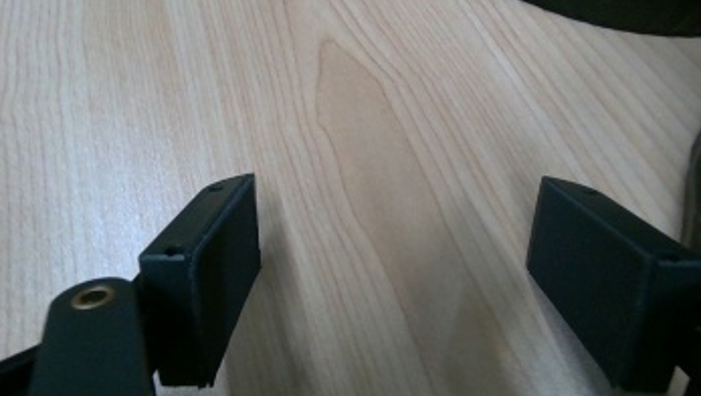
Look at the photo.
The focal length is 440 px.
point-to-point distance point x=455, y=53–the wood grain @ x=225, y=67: 3 inches.
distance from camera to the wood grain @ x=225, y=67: 5 inches.
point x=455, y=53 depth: 6 inches.
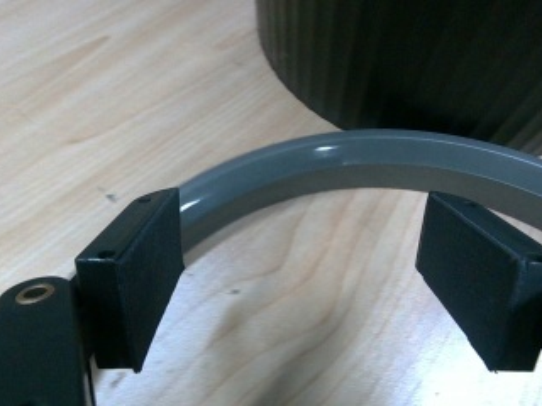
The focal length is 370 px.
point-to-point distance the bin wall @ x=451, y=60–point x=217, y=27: 5 inches.
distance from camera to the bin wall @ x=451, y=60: 5 inches.
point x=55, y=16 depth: 8 inches.
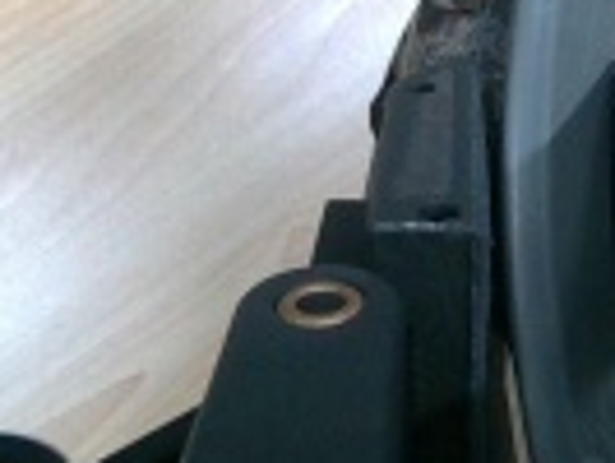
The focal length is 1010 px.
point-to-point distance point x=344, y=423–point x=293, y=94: 13 inches.
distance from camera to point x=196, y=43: 16 inches.
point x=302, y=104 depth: 16 inches.
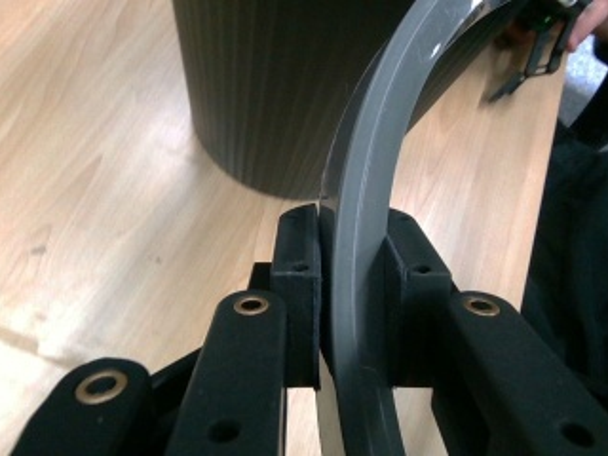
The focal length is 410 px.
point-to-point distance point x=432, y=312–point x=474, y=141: 16 inches.
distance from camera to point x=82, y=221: 13 inches.
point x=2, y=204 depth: 13 inches.
